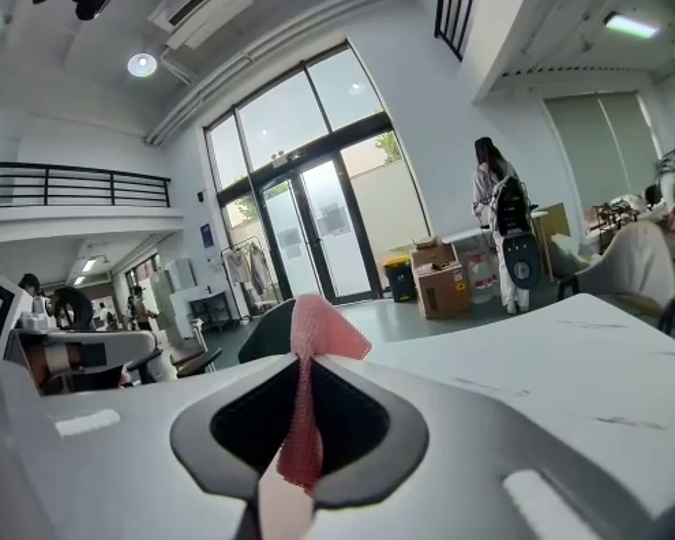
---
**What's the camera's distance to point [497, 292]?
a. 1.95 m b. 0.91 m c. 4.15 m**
a

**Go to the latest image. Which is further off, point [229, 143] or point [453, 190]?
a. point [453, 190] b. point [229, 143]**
b

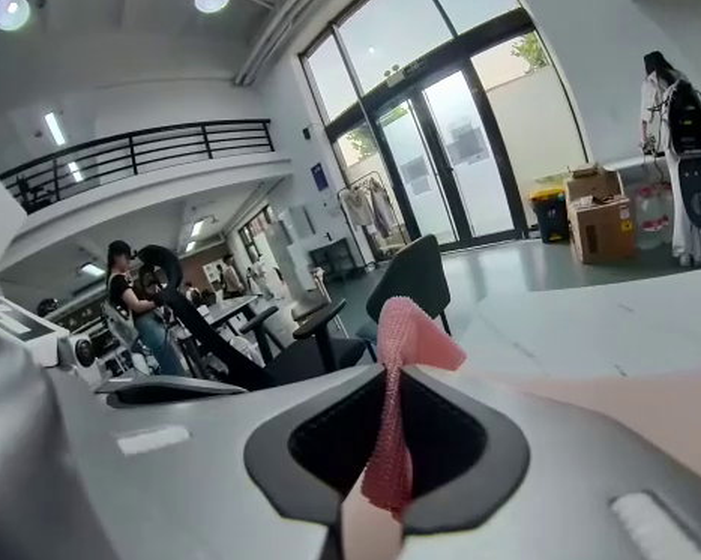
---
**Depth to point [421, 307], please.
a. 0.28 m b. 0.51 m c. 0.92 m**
c

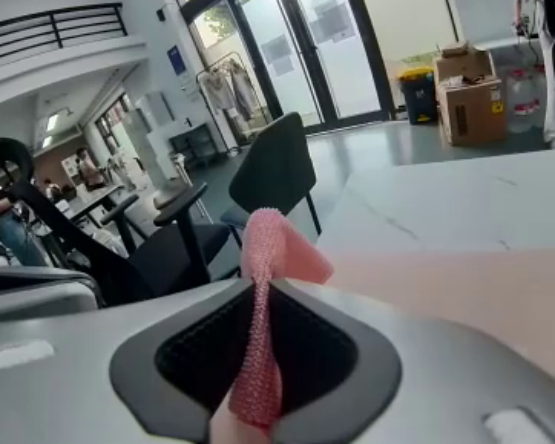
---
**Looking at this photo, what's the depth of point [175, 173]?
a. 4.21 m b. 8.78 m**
a

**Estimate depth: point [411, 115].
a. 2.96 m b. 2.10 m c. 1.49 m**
b

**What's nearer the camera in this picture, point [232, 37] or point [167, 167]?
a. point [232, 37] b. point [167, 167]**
a

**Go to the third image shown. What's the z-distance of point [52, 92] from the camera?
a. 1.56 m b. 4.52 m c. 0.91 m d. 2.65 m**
d

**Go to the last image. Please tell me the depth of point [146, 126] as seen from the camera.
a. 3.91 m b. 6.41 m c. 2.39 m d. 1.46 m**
a

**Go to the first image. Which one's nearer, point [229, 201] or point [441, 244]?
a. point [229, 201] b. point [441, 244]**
b

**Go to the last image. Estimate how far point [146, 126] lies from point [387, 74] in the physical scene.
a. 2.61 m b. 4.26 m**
b

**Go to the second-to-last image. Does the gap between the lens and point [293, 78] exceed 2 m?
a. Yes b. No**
a

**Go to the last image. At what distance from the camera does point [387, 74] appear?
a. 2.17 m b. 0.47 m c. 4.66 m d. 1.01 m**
a

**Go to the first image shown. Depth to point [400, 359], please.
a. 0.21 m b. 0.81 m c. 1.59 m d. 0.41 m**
d

